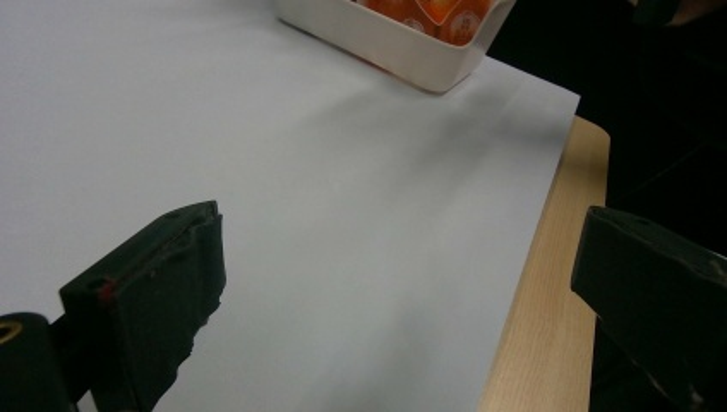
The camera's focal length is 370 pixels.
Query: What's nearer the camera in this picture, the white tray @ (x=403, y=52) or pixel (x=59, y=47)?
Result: Pixel (x=59, y=47)
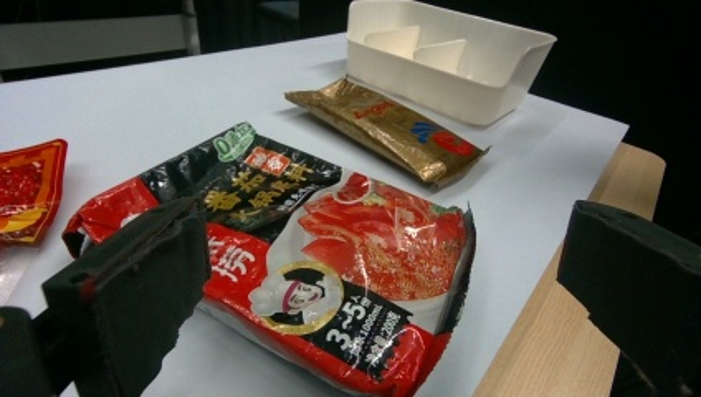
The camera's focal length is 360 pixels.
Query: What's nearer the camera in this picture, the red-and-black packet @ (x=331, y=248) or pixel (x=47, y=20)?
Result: The red-and-black packet @ (x=331, y=248)
